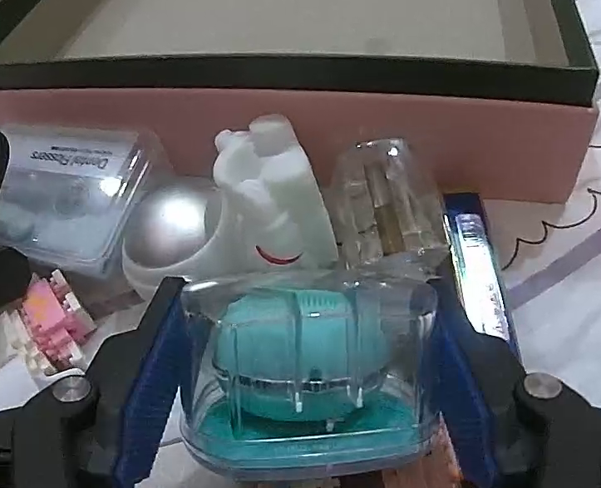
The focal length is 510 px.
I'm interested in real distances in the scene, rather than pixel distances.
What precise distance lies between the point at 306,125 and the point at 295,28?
4.39 inches

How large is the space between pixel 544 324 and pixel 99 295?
6.02 inches

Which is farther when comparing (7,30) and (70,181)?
(7,30)

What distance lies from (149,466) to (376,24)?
23.1 centimetres

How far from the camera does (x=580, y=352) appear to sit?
0.142 metres

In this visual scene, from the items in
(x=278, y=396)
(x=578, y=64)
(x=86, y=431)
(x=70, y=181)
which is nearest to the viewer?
(x=86, y=431)

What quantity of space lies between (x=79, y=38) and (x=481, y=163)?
253 millimetres

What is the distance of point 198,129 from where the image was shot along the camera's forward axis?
0.179 metres

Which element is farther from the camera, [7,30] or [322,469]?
[7,30]

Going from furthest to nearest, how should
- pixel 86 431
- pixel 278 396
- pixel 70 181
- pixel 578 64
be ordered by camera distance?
pixel 70 181 → pixel 578 64 → pixel 278 396 → pixel 86 431

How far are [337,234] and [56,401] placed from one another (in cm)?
9.8

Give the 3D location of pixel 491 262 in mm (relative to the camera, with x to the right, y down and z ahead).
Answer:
(57, 7, 147)

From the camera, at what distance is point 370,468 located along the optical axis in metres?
0.092

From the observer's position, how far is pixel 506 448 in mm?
69

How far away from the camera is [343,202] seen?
151 mm

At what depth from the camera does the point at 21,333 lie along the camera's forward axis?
6.11 inches

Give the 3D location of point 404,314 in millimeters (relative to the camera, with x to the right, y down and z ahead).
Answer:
(21, 15, 102)

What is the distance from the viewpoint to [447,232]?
6.02 inches

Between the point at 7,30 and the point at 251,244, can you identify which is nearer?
the point at 251,244

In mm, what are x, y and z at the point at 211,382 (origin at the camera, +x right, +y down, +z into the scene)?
(-18, 28, 101)

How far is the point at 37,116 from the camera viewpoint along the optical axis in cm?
19.6

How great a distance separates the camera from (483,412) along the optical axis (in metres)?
0.075

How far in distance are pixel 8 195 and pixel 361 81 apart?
14.3 cm
